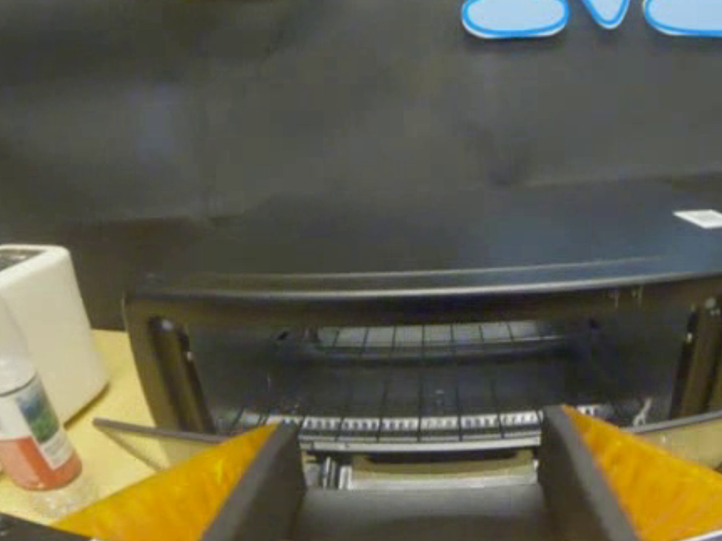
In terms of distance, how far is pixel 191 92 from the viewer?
0.532m

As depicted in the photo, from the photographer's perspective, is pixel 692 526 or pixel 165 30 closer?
pixel 692 526

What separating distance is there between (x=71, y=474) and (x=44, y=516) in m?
0.048

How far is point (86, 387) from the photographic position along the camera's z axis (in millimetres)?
477

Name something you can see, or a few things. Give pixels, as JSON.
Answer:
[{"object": "wire rack", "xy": [421, 396]}, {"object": "electric oven", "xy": [488, 337]}, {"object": "door handle", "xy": [417, 523]}]

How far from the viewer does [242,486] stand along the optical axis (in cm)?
11.9

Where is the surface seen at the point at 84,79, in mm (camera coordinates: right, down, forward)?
(-334, -240, 537)

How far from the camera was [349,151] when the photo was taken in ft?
1.748

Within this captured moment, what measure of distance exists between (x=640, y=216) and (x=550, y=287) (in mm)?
142

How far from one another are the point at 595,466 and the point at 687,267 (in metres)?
0.139

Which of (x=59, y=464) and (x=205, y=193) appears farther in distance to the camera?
(x=205, y=193)

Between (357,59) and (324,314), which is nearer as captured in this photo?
(324,314)

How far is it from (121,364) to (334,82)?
0.430m

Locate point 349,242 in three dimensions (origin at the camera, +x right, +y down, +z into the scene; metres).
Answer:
(-0.007, -0.018, 0.305)

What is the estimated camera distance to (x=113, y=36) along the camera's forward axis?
518 millimetres

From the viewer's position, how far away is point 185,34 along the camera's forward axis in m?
0.513

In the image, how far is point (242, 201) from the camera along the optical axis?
0.561m

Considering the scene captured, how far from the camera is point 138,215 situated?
581mm
